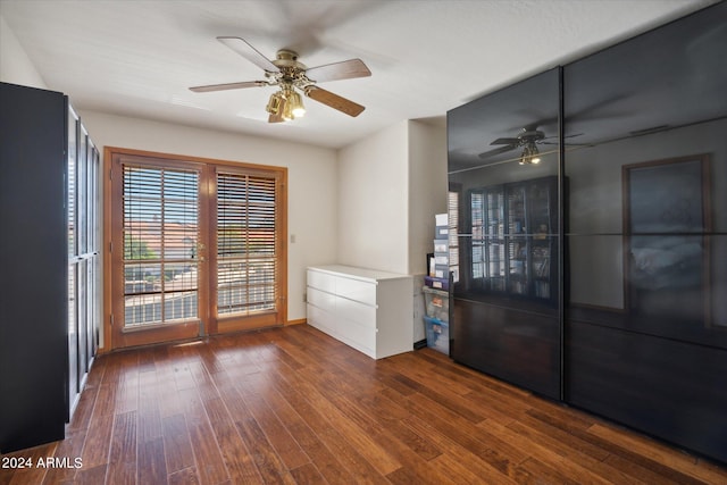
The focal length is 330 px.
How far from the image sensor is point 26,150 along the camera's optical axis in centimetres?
192

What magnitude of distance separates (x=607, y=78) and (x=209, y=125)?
384 cm

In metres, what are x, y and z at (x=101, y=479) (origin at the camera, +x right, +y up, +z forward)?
(-1.35, -1.22, 1.72)

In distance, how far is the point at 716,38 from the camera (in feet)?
5.80

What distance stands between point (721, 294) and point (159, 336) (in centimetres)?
480

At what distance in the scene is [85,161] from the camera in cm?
267

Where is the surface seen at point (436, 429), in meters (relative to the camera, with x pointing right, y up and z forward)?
(0.48, -1.22, 2.17)

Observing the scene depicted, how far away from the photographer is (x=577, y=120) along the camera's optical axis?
234cm

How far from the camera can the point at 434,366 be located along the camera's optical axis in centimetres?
323

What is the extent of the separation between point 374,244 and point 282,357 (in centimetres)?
173

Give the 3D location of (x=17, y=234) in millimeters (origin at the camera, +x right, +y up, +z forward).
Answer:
(-1968, 45, 1895)

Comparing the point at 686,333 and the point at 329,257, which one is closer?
the point at 686,333

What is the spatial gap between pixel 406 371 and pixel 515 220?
1.66m

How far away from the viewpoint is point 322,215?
4.91 m

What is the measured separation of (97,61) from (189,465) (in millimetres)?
2839

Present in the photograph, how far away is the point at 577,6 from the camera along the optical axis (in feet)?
6.18

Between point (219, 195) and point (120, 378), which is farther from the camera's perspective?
point (219, 195)

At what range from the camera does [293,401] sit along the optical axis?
8.36 ft

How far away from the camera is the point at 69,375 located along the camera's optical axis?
210cm

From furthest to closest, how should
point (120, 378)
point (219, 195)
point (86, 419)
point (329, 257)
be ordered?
point (329, 257), point (219, 195), point (120, 378), point (86, 419)

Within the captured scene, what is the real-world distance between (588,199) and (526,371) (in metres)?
1.41

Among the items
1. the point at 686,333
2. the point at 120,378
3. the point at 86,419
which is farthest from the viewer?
the point at 120,378

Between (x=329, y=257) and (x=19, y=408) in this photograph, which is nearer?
(x=19, y=408)
